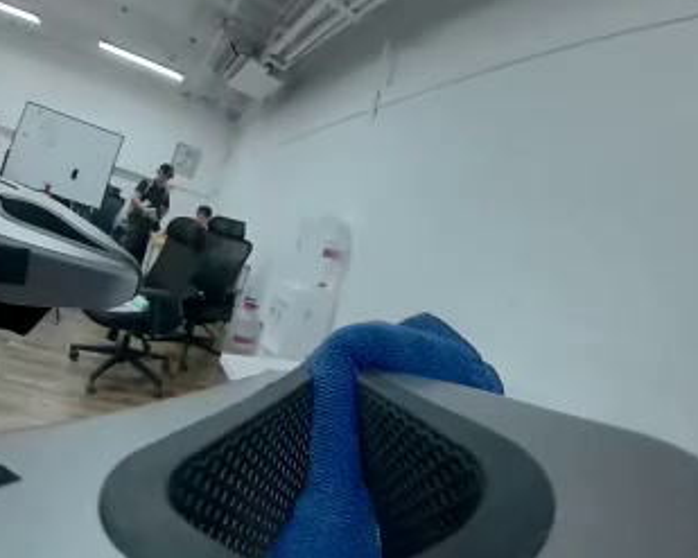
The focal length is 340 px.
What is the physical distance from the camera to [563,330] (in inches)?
43.73

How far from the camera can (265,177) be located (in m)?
3.959

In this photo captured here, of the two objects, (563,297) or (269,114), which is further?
(269,114)

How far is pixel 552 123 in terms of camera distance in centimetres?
118.9

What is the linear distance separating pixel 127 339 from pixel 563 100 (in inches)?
108.66

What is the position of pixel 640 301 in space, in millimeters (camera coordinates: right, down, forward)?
(905, 115, 905)

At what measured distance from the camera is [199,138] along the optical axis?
5.733 metres

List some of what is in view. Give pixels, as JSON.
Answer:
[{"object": "blue cloth", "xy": [310, 538]}]

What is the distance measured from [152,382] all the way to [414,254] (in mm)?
1868

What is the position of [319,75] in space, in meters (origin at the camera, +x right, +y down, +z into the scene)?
(-0.324, -2.178, 3.251)

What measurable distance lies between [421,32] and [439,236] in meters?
1.526

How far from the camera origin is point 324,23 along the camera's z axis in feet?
7.472

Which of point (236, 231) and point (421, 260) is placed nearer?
point (421, 260)

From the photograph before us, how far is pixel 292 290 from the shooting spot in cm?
212.4

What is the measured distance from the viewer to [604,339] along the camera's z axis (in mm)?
990

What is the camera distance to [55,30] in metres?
3.574

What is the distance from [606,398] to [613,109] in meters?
1.011

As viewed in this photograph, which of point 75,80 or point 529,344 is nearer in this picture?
point 529,344
